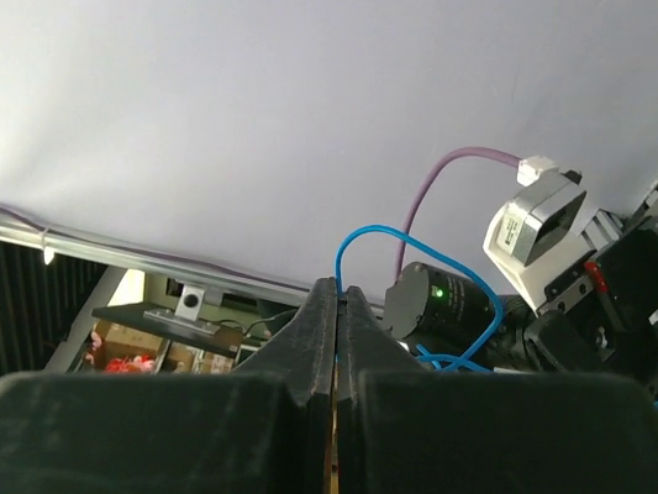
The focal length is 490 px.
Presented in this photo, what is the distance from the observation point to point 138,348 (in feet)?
13.425

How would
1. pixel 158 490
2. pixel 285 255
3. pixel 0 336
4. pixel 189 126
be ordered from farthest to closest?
pixel 0 336 → pixel 285 255 → pixel 189 126 → pixel 158 490

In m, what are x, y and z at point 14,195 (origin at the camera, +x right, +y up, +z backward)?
(-0.490, 0.080, -0.764)

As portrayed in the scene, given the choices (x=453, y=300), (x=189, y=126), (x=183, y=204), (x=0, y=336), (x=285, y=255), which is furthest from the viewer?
(x=0, y=336)

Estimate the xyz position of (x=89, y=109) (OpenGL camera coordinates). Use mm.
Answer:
(-326, 188, -662)

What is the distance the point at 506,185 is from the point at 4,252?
11.295 feet

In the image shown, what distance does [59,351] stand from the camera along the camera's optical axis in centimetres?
418.8

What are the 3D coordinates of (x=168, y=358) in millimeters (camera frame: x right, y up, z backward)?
(-1354, -941, -4158)

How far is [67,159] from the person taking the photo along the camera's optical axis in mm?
717

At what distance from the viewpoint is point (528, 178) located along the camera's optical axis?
0.880ft

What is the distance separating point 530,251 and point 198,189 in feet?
1.889

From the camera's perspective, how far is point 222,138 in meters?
0.680

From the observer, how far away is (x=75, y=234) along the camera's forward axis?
31.36 inches

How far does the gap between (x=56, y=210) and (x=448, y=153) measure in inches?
24.26

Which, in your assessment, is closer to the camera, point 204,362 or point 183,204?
point 183,204

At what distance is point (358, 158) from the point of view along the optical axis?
0.688 m

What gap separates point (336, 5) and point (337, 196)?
27.0cm

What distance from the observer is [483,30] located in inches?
22.29

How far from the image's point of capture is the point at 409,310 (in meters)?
0.326

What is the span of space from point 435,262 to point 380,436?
0.781 metres

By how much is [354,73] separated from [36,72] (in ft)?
1.364

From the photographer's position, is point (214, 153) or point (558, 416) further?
point (214, 153)

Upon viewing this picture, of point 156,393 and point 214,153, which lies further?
point 214,153
